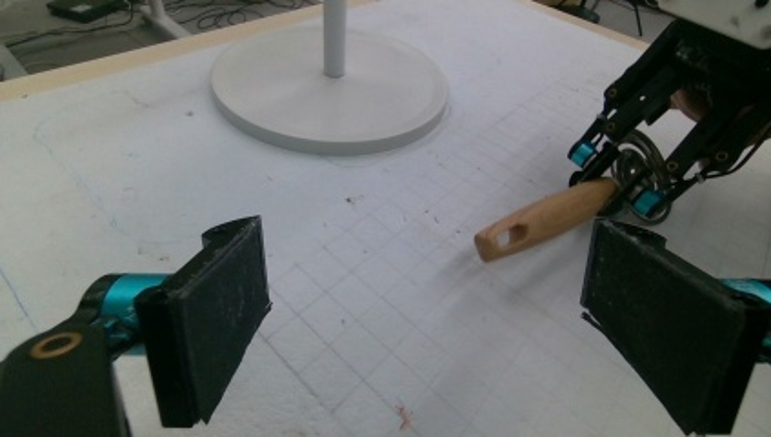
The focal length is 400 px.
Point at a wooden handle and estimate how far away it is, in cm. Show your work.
Location: (557, 213)
Edge pixels: (539, 200), (554, 235)
Span in pixels = sqrt((554 - 539)^2 + (235 - 200)^2) = 38 px
True span ≈ 2.3 cm
Distance from the camera = focal length * true span / span in pixels = 400 * 2.3 / 38 = 24.2 cm
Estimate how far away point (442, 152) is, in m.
0.31
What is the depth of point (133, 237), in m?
0.22
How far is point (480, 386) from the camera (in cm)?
18.8
